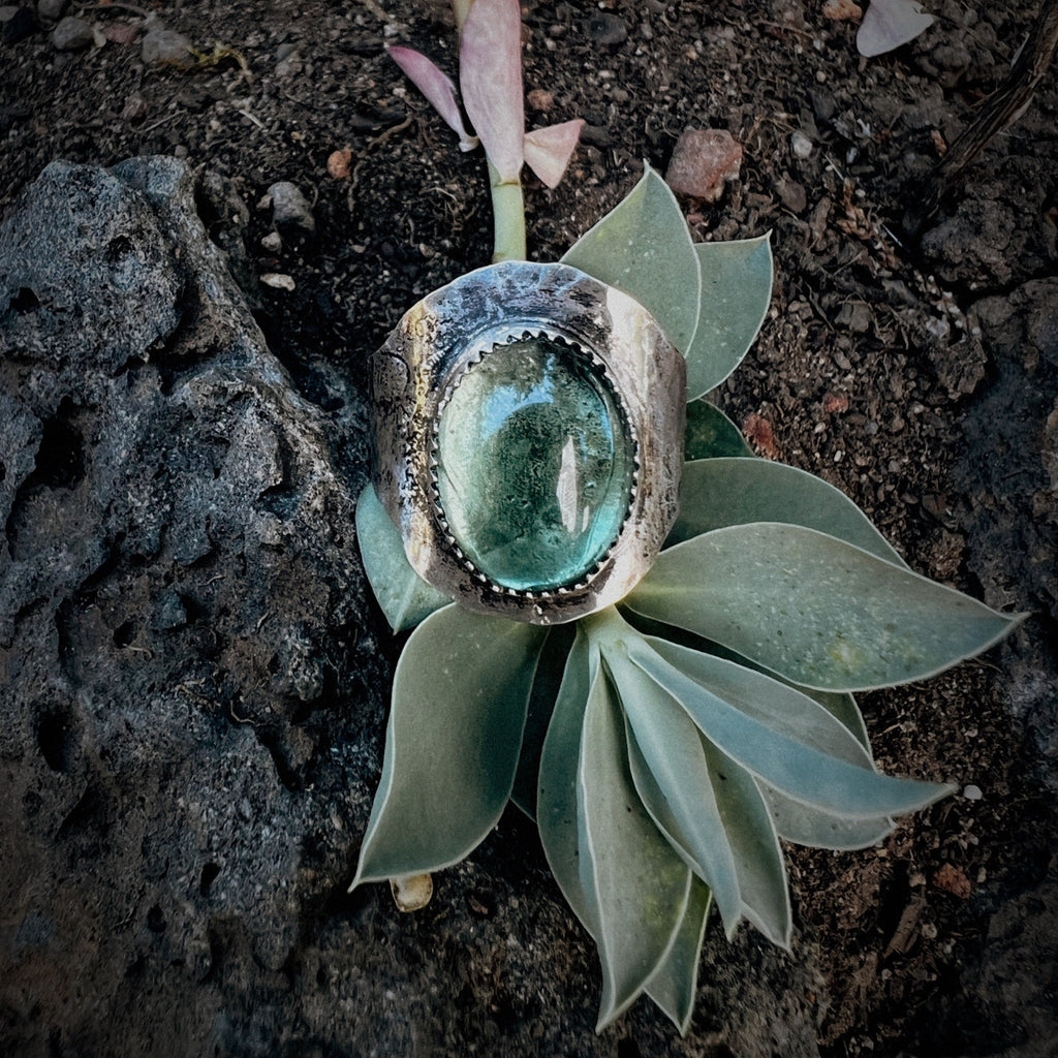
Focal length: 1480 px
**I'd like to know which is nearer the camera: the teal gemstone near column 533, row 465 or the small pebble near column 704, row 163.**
teal gemstone

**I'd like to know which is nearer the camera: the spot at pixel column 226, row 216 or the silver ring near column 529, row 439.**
silver ring near column 529, row 439

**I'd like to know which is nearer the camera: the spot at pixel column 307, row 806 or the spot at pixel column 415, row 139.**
spot at pixel column 307, row 806

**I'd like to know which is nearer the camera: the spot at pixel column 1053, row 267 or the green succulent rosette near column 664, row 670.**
green succulent rosette near column 664, row 670

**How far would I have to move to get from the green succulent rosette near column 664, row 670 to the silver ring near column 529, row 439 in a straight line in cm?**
2.2

